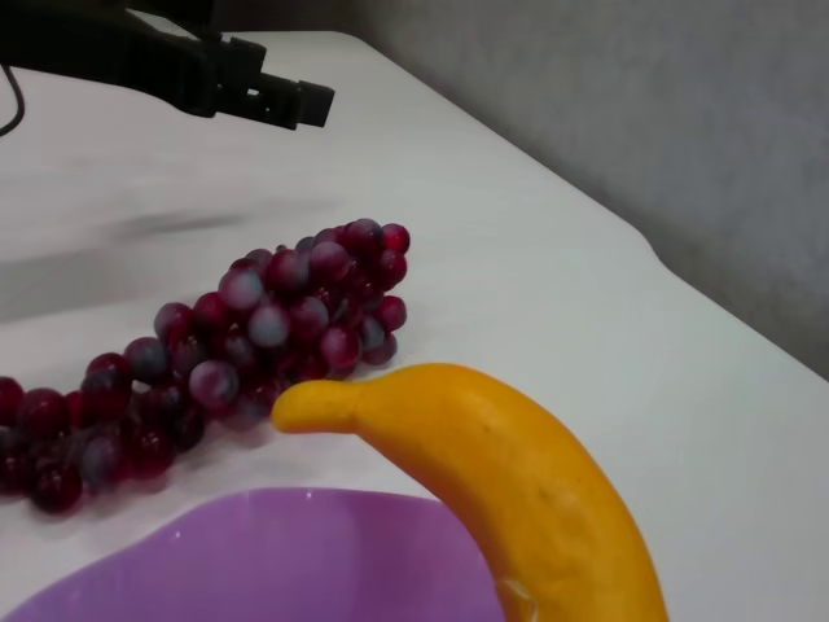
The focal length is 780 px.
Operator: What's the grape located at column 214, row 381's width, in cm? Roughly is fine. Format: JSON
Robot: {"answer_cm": 2}
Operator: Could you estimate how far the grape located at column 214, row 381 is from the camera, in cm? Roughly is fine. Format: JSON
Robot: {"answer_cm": 32}
